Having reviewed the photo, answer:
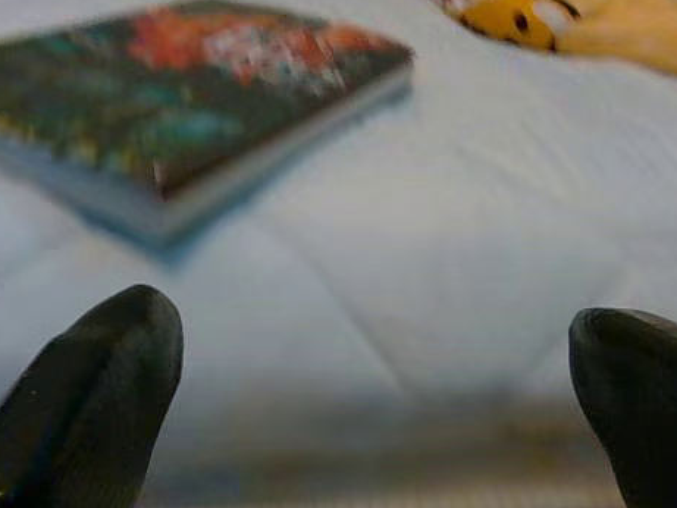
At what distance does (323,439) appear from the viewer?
20.2 centimetres

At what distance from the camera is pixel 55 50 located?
0.860 ft

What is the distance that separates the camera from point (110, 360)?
0.233 ft

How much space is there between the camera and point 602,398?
0.305 ft

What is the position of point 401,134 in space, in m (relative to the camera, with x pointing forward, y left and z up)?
(0.272, -0.029, 0.054)

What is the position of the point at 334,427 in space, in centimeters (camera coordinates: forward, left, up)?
(20.2, 0.2, -5.9)

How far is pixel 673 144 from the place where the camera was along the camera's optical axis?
12.28 inches

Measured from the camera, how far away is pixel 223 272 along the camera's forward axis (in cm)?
19.7

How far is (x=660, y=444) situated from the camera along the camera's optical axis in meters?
0.077

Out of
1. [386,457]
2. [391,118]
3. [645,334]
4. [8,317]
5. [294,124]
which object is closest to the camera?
[645,334]

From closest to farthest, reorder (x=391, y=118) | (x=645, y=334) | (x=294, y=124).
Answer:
(x=645, y=334)
(x=294, y=124)
(x=391, y=118)

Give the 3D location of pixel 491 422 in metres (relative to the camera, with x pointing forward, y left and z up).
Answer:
(0.213, -0.055, -0.061)

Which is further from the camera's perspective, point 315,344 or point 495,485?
point 495,485

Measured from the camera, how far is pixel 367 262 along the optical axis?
213mm

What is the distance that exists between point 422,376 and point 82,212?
0.128 metres

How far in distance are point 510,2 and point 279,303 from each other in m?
0.361

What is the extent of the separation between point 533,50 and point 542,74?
7.3cm

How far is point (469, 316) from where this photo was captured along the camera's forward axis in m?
0.214

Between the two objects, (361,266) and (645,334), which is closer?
(645,334)

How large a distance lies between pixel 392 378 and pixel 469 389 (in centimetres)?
2.9

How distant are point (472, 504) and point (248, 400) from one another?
0.323ft

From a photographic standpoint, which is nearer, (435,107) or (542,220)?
(542,220)

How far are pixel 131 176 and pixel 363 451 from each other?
12.1 cm
